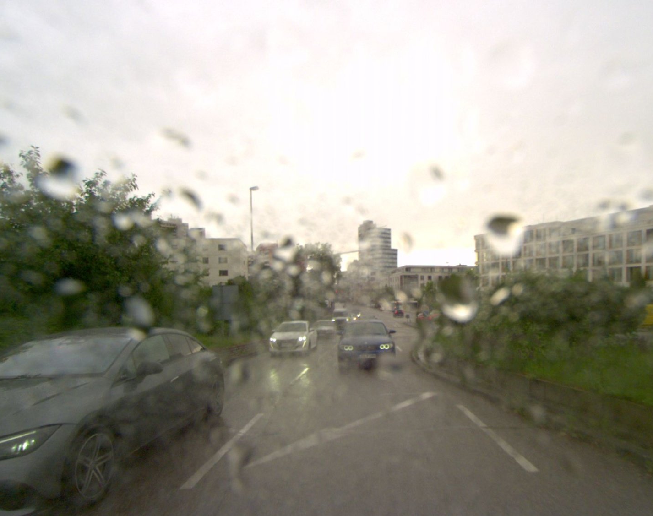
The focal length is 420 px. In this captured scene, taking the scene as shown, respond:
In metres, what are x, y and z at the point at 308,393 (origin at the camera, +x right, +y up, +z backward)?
(-0.36, -2.98, -8.83)

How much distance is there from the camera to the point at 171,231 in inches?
568

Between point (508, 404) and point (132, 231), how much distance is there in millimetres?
12771

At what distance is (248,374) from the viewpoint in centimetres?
1254

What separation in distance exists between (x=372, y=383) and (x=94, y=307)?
736 cm

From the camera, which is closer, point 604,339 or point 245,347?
point 604,339

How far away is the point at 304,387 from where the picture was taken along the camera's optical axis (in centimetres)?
970

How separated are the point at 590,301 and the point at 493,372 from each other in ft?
8.07

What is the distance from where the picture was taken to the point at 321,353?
18.4 metres

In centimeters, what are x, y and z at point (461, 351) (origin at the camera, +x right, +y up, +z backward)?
(323, -222, -948)

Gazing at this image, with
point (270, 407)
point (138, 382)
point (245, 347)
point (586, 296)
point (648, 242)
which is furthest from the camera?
point (648, 242)

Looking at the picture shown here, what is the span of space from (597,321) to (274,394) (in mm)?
6816

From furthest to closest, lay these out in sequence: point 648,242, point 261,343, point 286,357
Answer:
point 648,242 > point 261,343 > point 286,357

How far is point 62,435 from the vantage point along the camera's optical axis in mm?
3252

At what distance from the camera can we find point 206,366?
636cm

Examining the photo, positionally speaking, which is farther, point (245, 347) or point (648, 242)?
point (648, 242)

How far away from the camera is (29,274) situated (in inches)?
413

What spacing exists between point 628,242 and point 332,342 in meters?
75.9

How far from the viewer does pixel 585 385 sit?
545cm

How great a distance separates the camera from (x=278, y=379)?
36.4ft

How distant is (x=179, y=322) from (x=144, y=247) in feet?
10.9

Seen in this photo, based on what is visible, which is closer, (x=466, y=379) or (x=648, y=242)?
(x=466, y=379)

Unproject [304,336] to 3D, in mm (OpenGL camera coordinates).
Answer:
(-866, -3366, -17460)
